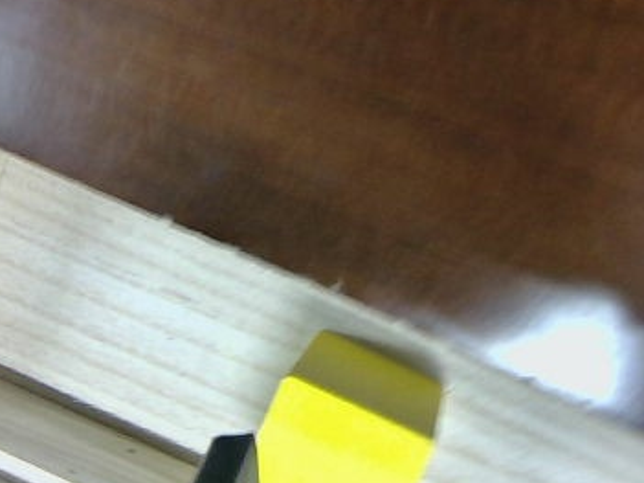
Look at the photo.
axial distance tip to the block seen at column 347, row 432	4 inches
the block seen at column 347, row 432 left-right relation to gripper	left
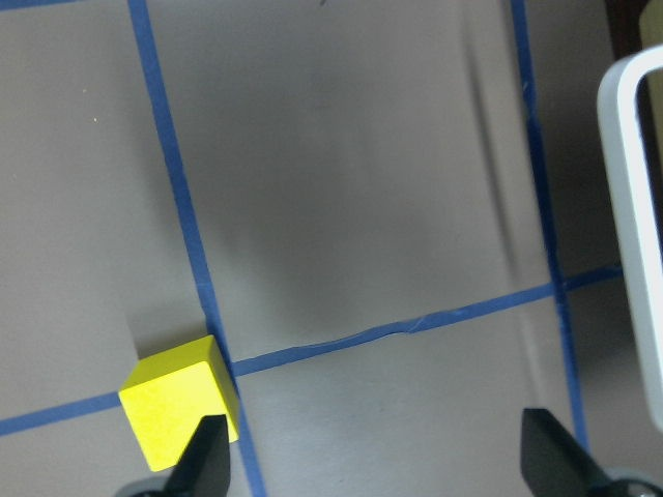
axial distance tip to the block seen at column 178, row 385	4 inches
the block seen at column 178, row 385 left-right relation to gripper	left
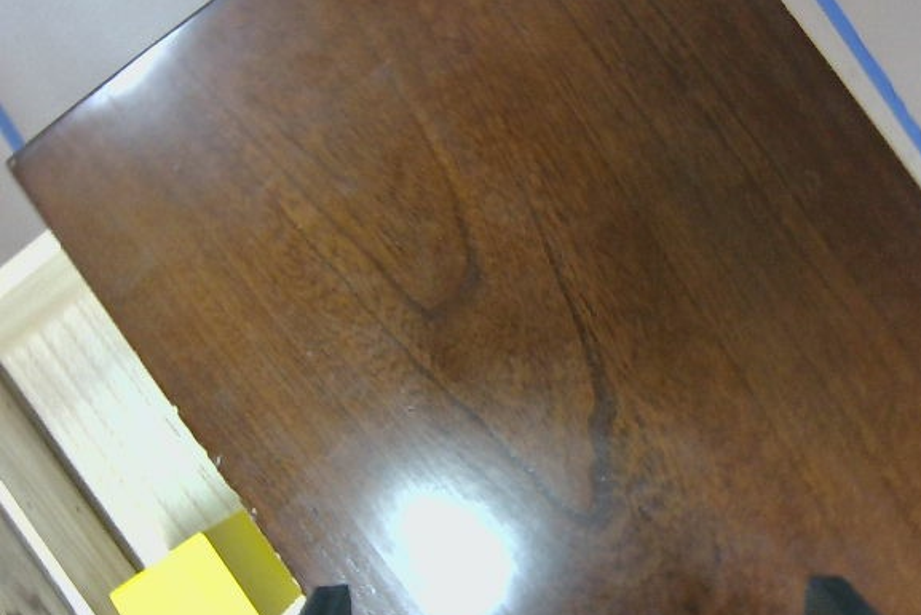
axial distance tip to the block seen at column 197, row 607	5 inches
the block seen at column 197, row 607 left-right relation to gripper	left
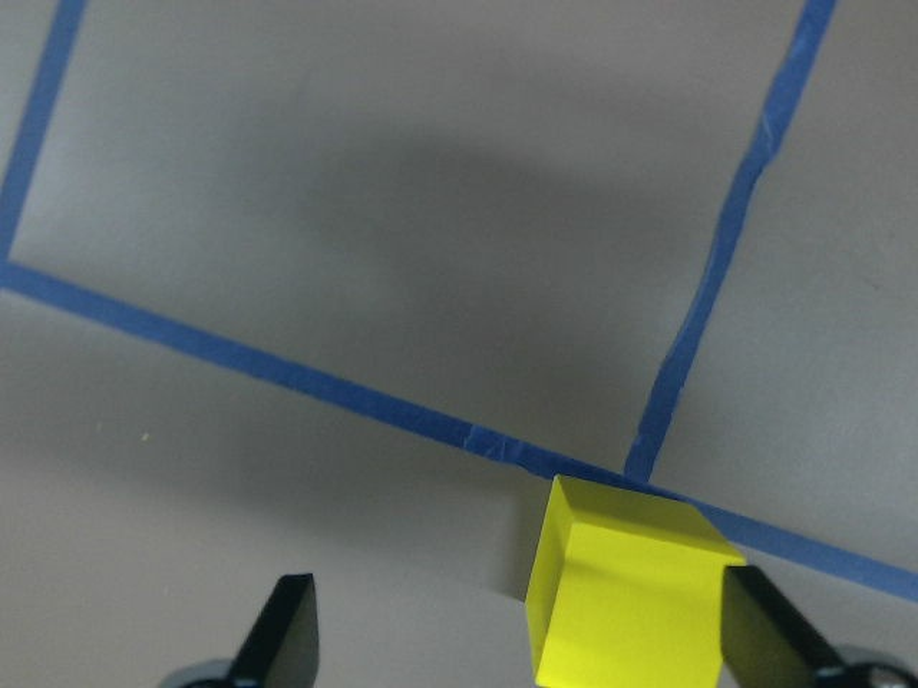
axial distance tip to the block seen at column 623, row 598	1 inch
the block seen at column 623, row 598 left-right relation to gripper	right
